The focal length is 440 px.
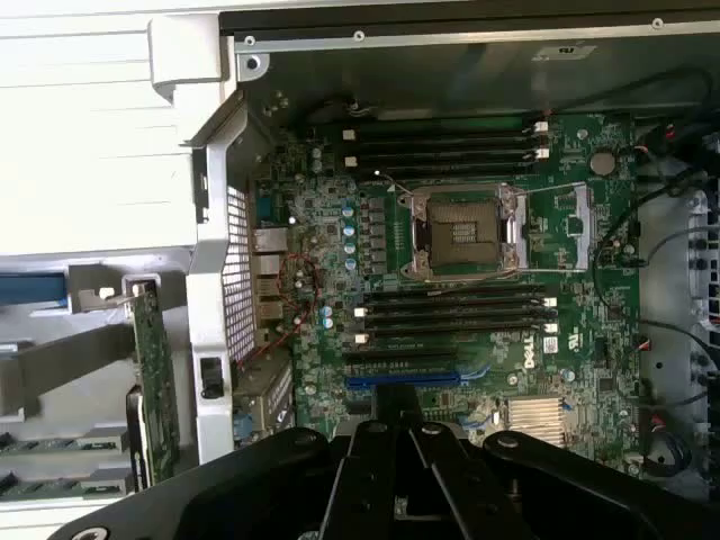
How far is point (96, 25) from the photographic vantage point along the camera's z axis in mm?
365

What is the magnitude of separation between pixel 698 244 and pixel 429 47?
1.041 ft

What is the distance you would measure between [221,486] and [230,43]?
192 mm

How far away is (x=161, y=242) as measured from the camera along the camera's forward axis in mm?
372

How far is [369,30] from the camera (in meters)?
0.203

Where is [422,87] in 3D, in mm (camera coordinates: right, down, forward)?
(41, -123, 288)

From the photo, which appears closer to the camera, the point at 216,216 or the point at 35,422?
the point at 216,216

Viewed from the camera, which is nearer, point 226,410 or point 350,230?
point 226,410

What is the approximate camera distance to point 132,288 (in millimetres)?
329

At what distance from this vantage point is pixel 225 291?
0.233m

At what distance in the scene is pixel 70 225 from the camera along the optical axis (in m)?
0.372

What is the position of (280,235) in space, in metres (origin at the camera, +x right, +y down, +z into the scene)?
(-0.058, -0.029, 0.329)

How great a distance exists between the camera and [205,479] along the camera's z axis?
8.7 cm

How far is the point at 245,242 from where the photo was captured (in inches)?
12.18

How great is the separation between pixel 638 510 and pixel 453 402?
0.966ft

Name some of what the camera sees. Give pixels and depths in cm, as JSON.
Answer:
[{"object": "motherboard", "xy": [563, 371], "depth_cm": 36.5}]

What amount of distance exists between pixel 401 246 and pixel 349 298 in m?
0.059

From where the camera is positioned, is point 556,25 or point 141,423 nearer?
point 556,25
